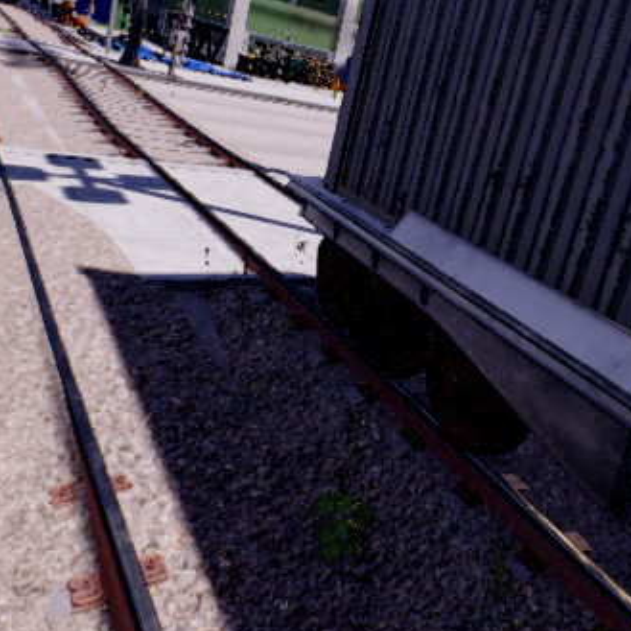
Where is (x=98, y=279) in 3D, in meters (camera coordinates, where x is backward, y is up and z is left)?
(-6.58, 0.43, 2.11)

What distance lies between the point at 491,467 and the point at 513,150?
2505 millimetres

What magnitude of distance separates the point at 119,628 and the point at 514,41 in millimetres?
3978

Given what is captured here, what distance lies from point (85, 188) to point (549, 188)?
7.56 metres

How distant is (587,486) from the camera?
351 centimetres

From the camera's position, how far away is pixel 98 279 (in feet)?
21.6

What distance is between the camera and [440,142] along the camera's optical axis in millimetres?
4571

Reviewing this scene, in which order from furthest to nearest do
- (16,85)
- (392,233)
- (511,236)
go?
1. (16,85)
2. (392,233)
3. (511,236)

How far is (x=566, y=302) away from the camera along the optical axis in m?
3.55

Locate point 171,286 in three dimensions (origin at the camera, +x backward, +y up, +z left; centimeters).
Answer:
(-709, 37, 153)

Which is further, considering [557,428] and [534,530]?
[534,530]

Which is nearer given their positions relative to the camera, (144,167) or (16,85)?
(144,167)

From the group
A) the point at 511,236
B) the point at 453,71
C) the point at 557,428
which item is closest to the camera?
the point at 557,428

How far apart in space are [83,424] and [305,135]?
17.7m

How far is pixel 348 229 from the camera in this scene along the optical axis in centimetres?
532

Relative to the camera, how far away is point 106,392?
4.89m

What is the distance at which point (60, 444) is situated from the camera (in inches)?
172

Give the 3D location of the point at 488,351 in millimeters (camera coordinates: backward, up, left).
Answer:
(-4120, -234, -1170)

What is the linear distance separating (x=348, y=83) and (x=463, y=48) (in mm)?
1513

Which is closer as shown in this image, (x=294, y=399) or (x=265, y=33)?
(x=294, y=399)

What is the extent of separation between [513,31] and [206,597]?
381 centimetres

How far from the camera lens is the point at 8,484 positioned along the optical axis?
13.2 ft

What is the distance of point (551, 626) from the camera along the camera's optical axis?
3.71 meters
